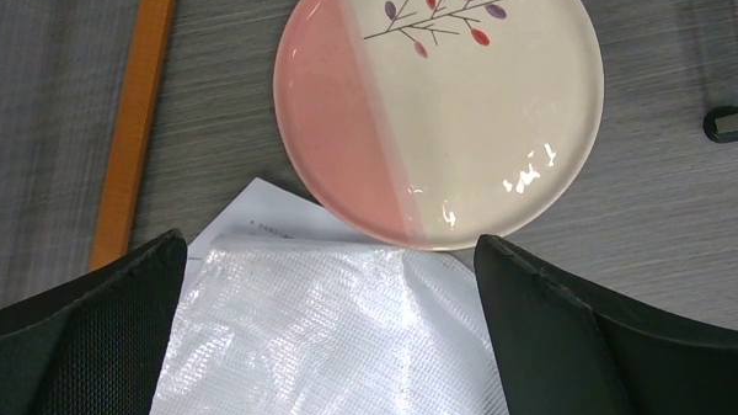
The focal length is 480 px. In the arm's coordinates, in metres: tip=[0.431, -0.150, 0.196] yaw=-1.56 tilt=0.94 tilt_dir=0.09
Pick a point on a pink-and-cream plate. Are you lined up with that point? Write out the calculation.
Pink-and-cream plate: at (438, 76)
Going straight down, the gripper lands at: (362, 226)
Gap right in the image ≈ 0.051 m
Gap up in the image ≈ 0.098 m
Image right, in the arm's axes = (cos(yaw), sin(yaw)) = (cos(-1.56), sin(-1.56)) = (0.011, -1.000)
Image up, in the arm's axes = (-sin(yaw), cos(yaw)) = (1.000, 0.011)
Move = gap right * image right + gap up * image up = 0.051 * (0.011, -1.000) + 0.098 * (1.000, 0.011) = (0.099, -0.050) m
New position = tip + move = (0.431, -0.150) + (0.099, -0.050) = (0.530, -0.200) m
Distance to move = sqrt(0.099^2 + (-0.050)^2) = 0.111 m
Lined up (within 0.02 m)? 0.111 >= 0.02, so no
